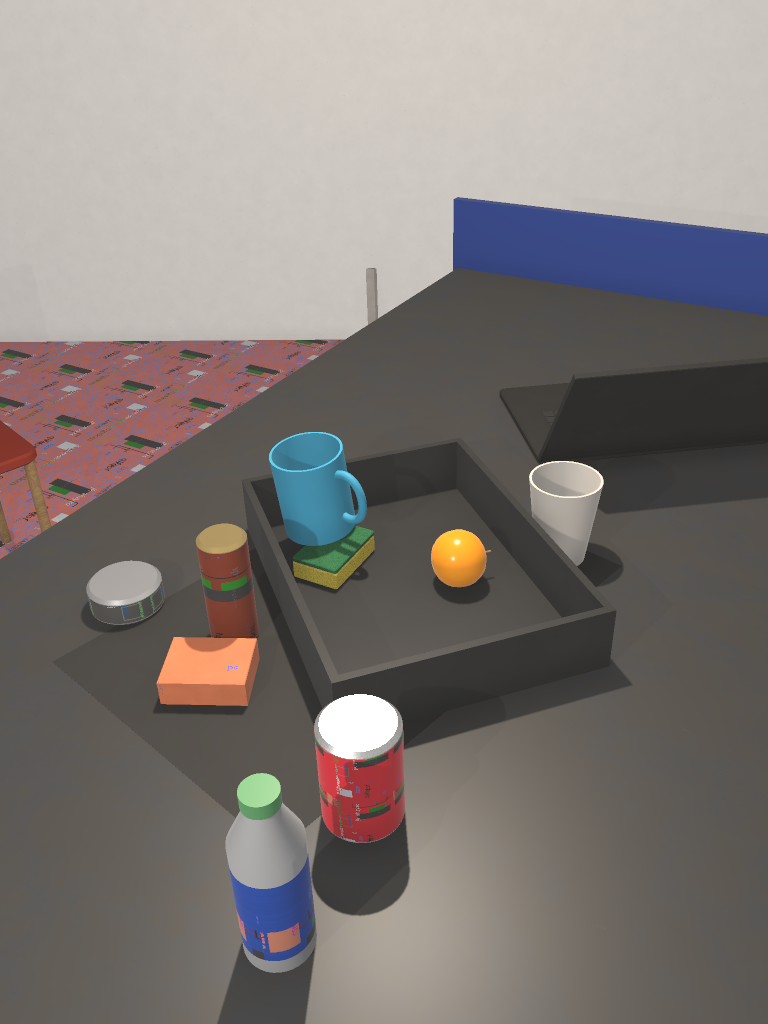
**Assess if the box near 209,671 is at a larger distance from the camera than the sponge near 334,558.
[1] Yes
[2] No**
[2] No

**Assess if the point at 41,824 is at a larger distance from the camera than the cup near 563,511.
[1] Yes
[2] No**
[2] No

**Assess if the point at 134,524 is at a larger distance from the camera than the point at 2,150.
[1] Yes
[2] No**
[2] No

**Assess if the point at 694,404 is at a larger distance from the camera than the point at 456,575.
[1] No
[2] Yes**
[2] Yes

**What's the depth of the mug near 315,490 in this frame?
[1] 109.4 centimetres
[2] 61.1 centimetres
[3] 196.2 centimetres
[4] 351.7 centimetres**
[1] 109.4 centimetres

